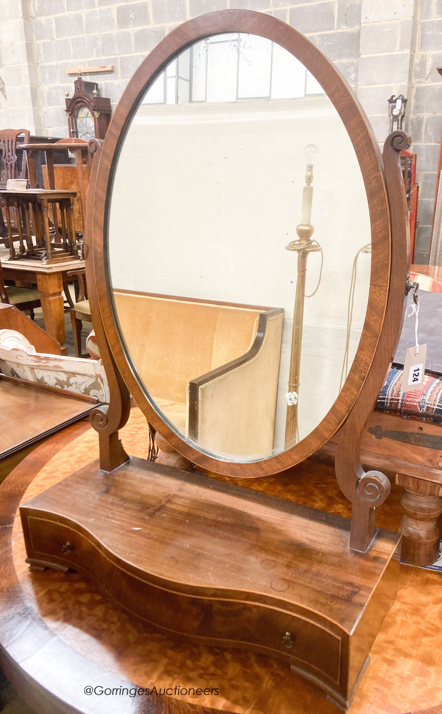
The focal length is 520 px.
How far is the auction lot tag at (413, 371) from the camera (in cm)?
62.5
